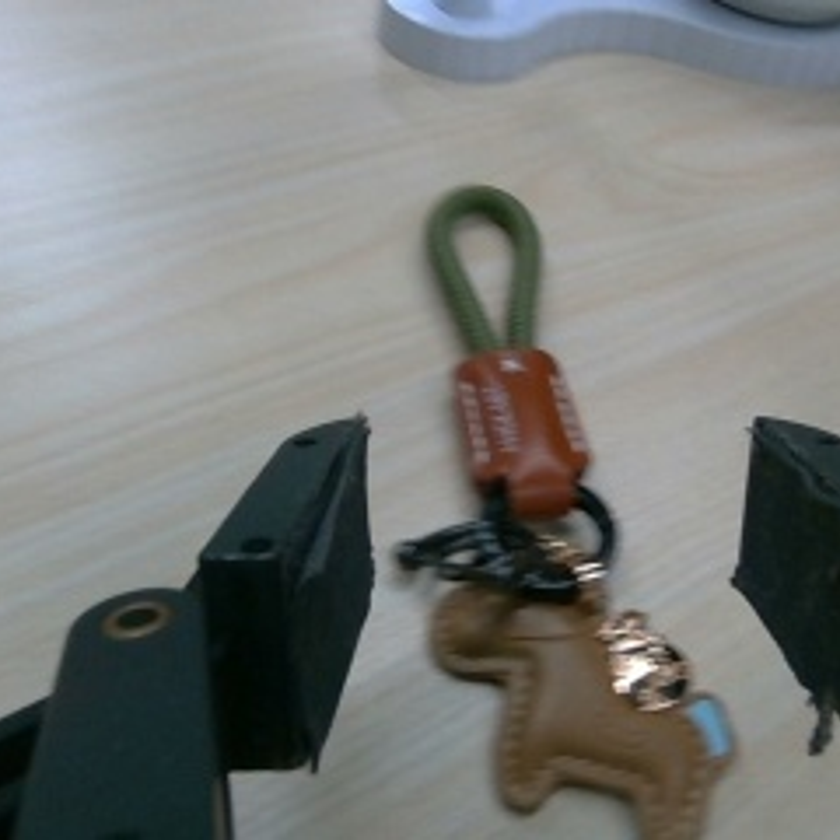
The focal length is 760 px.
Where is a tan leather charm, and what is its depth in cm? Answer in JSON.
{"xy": [575, 740], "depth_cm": 12.8}
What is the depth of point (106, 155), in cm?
20.6
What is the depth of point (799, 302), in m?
0.22
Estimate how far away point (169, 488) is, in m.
0.15
